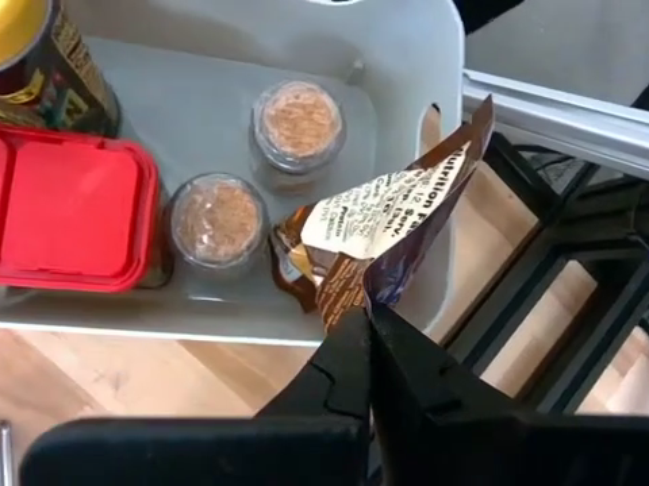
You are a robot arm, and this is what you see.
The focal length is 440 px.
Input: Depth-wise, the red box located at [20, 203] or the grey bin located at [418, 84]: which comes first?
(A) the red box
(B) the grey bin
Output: (A)
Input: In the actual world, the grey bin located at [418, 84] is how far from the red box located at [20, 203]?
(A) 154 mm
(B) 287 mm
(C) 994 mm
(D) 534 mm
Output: (A)
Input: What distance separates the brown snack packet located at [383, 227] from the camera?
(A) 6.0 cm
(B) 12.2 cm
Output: (B)
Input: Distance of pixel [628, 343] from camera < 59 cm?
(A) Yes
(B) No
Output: (A)
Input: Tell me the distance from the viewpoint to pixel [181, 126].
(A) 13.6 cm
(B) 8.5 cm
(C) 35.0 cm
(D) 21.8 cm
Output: (D)
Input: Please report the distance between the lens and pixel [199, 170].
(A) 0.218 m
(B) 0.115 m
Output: (A)
